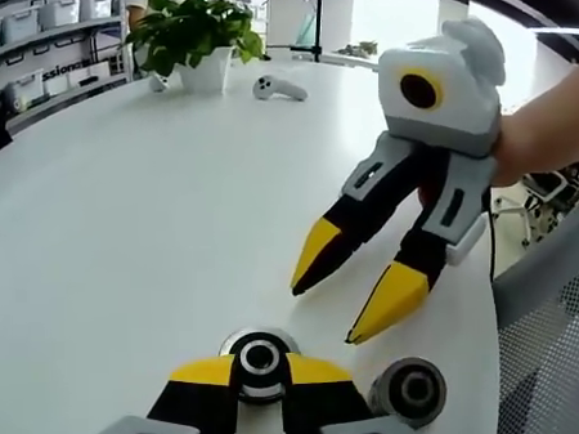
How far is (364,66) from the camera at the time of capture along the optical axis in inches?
107.85

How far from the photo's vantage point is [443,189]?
136 mm

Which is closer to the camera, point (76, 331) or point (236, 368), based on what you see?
point (236, 368)

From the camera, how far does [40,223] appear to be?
21.0cm

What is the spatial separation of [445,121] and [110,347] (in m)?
0.240

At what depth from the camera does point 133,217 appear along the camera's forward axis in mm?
229

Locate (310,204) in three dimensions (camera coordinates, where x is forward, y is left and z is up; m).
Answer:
(0.262, -0.020, 0.012)

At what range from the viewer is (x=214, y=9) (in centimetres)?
52.6

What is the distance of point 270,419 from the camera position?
11.0 centimetres

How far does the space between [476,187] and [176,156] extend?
1.096ft

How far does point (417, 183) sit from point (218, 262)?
6.08 inches

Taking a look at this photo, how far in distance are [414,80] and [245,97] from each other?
0.566 metres

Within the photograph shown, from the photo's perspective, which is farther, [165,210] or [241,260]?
[165,210]

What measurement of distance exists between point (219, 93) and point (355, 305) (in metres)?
0.650

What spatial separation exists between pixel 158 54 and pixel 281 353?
2.333 ft

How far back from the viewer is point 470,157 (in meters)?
0.135

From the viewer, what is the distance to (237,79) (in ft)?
2.752

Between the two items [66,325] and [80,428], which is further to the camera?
[66,325]

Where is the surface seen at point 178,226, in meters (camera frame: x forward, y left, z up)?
(0.223, 0.096, -0.007)

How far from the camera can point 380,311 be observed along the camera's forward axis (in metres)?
0.120

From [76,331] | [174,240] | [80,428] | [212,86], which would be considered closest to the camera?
[80,428]

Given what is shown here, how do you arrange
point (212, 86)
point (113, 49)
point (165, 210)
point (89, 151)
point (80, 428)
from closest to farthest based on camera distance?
1. point (80, 428)
2. point (165, 210)
3. point (89, 151)
4. point (212, 86)
5. point (113, 49)

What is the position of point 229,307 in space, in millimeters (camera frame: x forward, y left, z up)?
(164, 38, -57)
